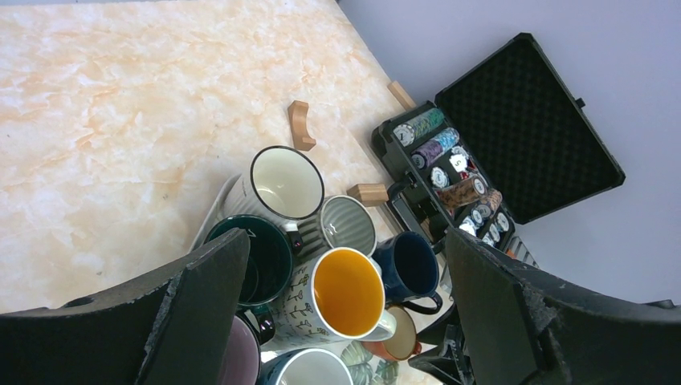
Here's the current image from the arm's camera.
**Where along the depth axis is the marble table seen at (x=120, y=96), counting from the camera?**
Somewhere near 40.6 centimeters.

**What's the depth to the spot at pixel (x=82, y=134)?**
The depth is 36.6 centimeters.

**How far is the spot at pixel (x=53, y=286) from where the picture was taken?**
Its depth is about 30.4 centimeters.

